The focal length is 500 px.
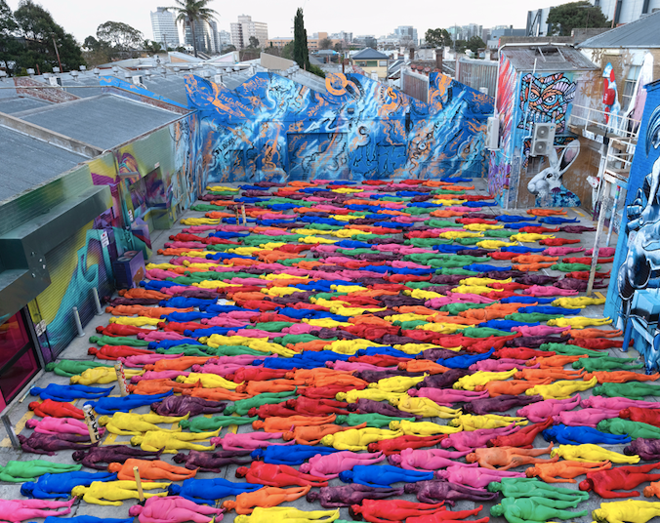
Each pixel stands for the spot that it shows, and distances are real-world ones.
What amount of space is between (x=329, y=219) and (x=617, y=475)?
1632cm

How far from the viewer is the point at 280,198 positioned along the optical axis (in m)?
26.4

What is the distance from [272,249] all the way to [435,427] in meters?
11.4

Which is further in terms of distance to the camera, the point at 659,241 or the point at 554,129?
the point at 554,129

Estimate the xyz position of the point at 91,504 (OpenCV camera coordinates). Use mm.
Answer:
(-4379, 4471, 9346)

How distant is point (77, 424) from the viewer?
1102 cm

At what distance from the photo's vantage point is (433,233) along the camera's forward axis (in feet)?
70.0

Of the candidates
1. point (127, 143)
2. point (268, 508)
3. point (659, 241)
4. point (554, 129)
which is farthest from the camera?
point (554, 129)

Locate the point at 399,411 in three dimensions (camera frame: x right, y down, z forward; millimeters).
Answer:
(1587, 3390, 11280)

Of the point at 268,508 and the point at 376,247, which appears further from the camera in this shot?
the point at 376,247

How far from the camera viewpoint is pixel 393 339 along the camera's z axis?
14.0 metres

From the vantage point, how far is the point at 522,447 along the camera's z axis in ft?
33.2

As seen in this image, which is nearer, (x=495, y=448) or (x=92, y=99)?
(x=495, y=448)

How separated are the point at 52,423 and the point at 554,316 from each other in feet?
44.0

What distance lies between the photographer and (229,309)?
1594 cm

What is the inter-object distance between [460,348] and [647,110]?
25.5 feet

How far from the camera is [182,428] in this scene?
11.1 metres

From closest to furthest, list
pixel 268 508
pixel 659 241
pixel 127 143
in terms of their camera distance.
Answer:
pixel 268 508
pixel 659 241
pixel 127 143

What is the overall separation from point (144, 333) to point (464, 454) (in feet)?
31.4

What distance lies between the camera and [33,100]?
23481mm

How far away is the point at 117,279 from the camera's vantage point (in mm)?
17516

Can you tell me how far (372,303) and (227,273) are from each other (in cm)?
570

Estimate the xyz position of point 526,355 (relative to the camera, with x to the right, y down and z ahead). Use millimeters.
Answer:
(5132, 2451, 12856)
